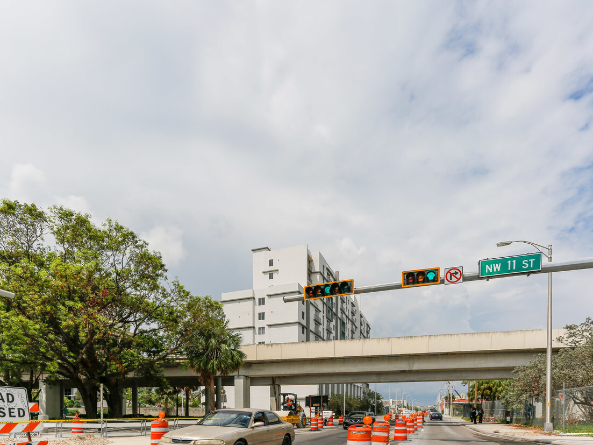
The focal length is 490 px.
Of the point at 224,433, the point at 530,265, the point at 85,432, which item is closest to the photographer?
the point at 224,433

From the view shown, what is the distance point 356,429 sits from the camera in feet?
37.4

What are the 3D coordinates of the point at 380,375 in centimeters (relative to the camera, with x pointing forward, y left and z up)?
(4692, -811, -1465)

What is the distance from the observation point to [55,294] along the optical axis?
1275 inches

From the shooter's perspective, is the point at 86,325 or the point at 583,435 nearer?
the point at 583,435

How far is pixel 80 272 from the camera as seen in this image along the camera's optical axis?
3264cm

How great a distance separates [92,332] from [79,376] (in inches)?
240

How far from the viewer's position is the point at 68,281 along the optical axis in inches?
1274

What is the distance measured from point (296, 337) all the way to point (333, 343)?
34.9m

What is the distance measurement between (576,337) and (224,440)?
90.6 ft

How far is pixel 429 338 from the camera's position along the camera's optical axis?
41937 millimetres

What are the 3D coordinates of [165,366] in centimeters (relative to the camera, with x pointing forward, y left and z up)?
(4997, 1326, -1458)

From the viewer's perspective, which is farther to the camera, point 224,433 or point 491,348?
point 491,348

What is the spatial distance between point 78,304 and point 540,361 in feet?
103

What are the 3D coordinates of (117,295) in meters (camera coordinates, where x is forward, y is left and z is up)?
(35.50, 12.89, -5.27)

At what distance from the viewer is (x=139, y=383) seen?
54.1m

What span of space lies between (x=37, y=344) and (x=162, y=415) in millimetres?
20038

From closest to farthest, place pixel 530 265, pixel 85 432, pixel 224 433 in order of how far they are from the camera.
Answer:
pixel 224 433 → pixel 530 265 → pixel 85 432

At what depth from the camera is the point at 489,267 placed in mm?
17794

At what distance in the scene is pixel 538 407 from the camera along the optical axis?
37400 millimetres

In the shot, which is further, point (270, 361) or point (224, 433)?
point (270, 361)

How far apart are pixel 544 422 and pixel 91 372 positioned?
30501 mm

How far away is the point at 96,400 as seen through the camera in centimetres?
3929
